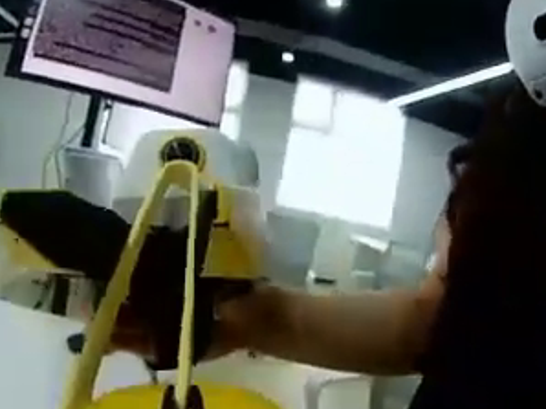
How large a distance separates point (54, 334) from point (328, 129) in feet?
15.07

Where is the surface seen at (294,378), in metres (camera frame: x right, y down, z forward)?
(0.180, 1.118, 2.357)

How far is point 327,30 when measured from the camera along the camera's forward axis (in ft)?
12.92

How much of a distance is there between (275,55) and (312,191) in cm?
178.9

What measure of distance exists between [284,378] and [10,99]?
4404 mm

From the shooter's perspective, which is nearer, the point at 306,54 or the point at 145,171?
the point at 145,171

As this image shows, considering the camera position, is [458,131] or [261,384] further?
[458,131]

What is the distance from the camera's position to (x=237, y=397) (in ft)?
0.32

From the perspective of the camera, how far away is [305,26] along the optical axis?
12.847ft

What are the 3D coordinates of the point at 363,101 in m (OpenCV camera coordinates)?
(1.271, -1.365, 5.060)

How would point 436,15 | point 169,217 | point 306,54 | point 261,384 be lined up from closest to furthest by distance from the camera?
1. point 169,217
2. point 261,384
3. point 436,15
4. point 306,54

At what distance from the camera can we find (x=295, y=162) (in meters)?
4.83

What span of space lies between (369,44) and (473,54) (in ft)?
4.18

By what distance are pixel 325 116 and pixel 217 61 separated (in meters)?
4.03

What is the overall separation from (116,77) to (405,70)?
4.34 m

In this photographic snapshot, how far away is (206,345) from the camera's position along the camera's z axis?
9.10 inches

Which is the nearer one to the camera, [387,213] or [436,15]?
[436,15]

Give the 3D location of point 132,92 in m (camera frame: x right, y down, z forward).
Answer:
(-0.337, -0.281, 0.887)

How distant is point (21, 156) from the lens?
3.96 meters

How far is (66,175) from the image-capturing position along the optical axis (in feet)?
2.79

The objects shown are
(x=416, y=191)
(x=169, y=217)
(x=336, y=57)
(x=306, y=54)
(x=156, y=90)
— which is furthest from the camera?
(x=416, y=191)

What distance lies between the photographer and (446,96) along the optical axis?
5.30 meters

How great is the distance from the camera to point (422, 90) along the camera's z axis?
180.77 inches
